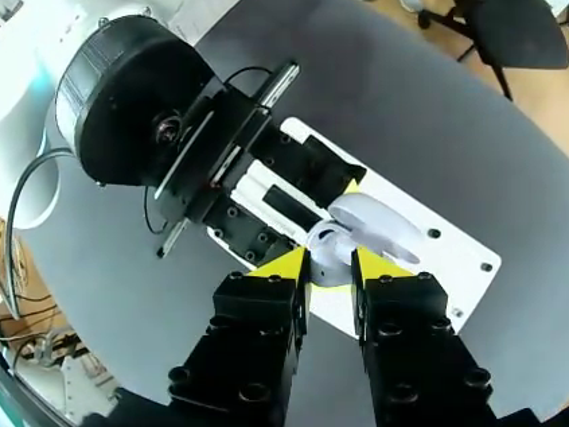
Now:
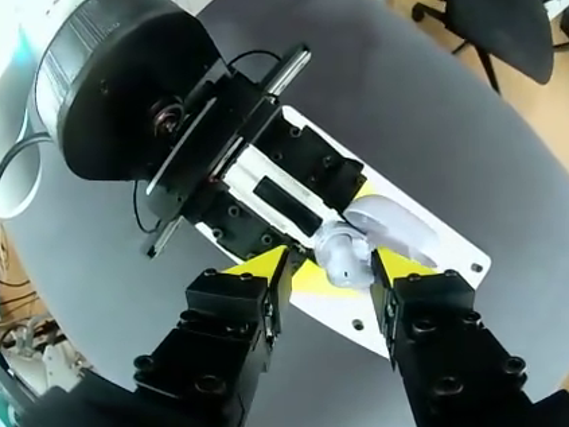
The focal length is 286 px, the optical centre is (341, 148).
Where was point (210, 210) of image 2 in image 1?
[212, 212]
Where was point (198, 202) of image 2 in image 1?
[200, 205]
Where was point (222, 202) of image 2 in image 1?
[222, 205]
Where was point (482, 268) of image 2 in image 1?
[492, 267]
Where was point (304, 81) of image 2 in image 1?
[307, 92]
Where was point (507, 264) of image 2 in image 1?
[519, 264]
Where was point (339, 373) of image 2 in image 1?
[352, 377]
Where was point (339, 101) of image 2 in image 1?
[343, 111]
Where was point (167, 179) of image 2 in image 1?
[173, 184]
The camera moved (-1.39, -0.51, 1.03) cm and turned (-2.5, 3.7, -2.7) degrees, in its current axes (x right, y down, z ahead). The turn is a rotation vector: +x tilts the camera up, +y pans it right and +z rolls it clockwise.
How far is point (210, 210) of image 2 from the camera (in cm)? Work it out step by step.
In image 1: (212, 212)
Lens distortion: too large to triangulate
Depth ≈ 12.2 cm
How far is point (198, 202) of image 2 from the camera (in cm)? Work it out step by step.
In image 1: (200, 205)
Lens distortion: too large to triangulate
Depth ≈ 11.8 cm
